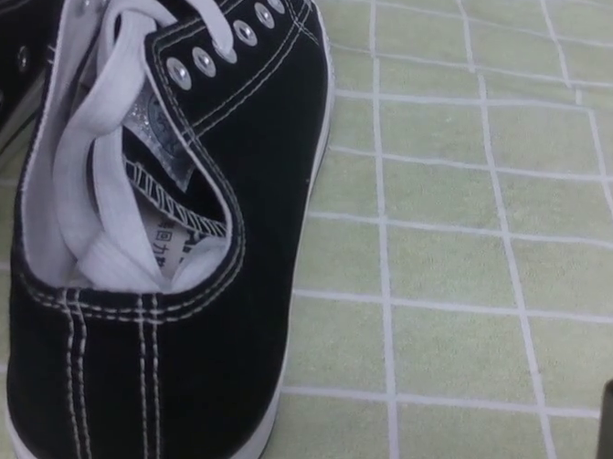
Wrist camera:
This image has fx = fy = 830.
**Question:** Can you tell me whether the spot at [155, 91] or the spot at [158, 415] is closer to the camera?
**Answer:** spot at [158, 415]

**Question:** Give the depth of the spot at [53, 99] relative to the camera. Give it in inches. A rough figure will do. Number only.
**Answer:** 9

**Question:** What's the depth of the spot at [46, 13] in this frame, in inches? A rough figure will do. Number only.
**Answer:** 12

**Question:** Is the spot at [539, 361] at less than 20 inches from the camera? (Y/N)
**Answer:** Y

